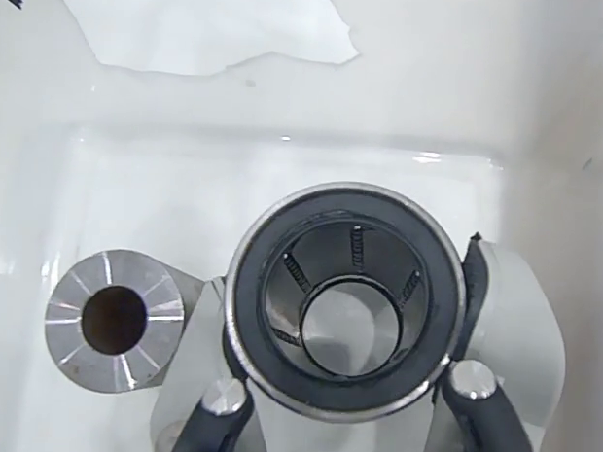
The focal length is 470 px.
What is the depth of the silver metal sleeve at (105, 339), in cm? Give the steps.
True size: about 3.8 cm
Endpoints: (83, 387), (145, 254)
Size in the image = sqrt((145 - 83)^2 + (387 - 254)^2) = 147 px
Depth = focal length * true size / size in the image = 470 * 3.8 / 147 = 12.1 cm
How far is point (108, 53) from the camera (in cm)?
14.0
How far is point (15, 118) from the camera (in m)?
0.164
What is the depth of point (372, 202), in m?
0.111
